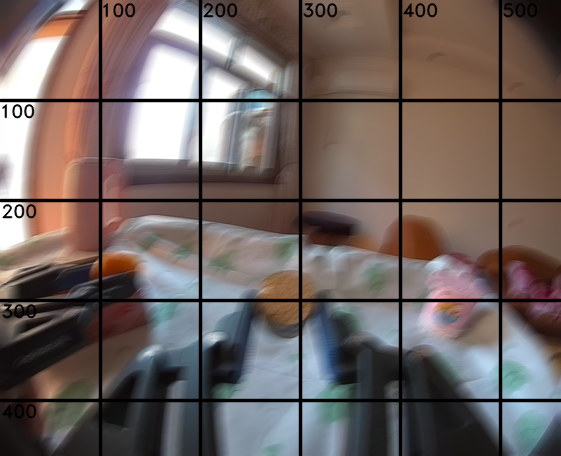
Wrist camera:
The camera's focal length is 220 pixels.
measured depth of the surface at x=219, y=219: 1.75 m.
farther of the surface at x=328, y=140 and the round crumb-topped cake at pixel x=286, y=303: The surface at x=328, y=140.
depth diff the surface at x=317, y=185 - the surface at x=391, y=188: 0.41 m.
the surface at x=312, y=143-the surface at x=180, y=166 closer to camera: The surface at x=180, y=166.
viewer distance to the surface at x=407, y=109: 1.79 m.
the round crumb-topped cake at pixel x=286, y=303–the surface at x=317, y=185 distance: 2.54 m.
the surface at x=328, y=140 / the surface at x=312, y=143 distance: 0.21 m.
